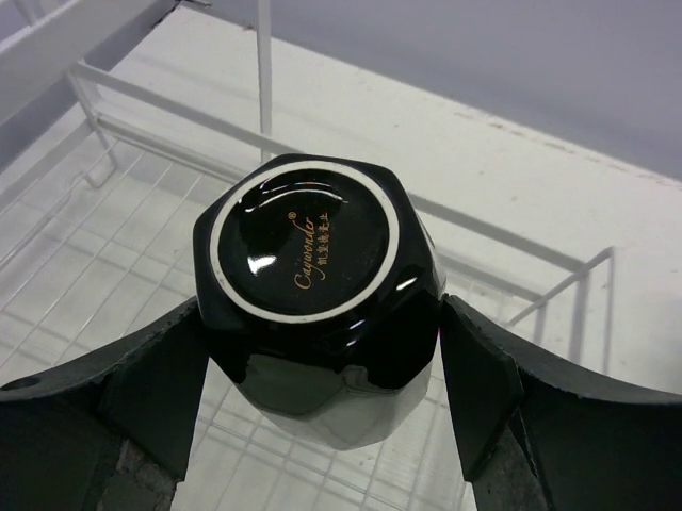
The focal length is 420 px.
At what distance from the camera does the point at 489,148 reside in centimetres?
46.2

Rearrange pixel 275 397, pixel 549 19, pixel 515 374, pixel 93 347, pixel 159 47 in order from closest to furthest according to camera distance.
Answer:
pixel 515 374 → pixel 275 397 → pixel 93 347 → pixel 549 19 → pixel 159 47

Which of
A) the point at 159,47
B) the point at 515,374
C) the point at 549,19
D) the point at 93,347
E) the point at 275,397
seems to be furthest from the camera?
the point at 159,47

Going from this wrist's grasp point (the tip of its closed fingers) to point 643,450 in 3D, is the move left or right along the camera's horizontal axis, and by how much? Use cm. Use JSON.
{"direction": "right", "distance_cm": 4.3}

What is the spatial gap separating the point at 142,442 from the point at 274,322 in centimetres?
4.6

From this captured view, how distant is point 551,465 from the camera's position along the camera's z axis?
2.54 inches

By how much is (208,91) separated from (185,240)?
190 mm

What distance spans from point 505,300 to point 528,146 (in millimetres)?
206

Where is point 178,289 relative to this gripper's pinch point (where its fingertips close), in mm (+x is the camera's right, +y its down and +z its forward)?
(-129, 0, 188)

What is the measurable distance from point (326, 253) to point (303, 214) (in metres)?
0.013

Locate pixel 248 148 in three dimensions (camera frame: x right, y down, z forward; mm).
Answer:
(-99, -111, 415)

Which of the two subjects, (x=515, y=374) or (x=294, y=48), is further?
(x=294, y=48)

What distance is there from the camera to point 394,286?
92 millimetres

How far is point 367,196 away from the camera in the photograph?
10.2 cm

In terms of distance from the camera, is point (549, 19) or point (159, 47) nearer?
point (549, 19)

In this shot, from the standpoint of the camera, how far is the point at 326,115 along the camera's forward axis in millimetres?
454

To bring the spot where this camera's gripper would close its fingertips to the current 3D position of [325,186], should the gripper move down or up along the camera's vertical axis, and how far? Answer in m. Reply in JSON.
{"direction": "up", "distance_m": 0.043}

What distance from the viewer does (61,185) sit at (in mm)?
368

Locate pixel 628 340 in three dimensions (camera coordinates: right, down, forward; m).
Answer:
(0.249, 0.072, 0.366)

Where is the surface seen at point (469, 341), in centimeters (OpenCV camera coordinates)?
(3.2, 2.2, 10.8)

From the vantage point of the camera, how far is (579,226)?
42.3 centimetres

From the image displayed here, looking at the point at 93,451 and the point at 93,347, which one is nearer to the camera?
the point at 93,451

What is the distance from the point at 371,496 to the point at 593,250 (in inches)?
12.28

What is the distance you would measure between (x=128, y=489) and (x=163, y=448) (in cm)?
1.6

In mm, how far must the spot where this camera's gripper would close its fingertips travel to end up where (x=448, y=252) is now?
260

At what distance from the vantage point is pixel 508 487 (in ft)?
0.273

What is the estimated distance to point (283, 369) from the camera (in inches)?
3.76
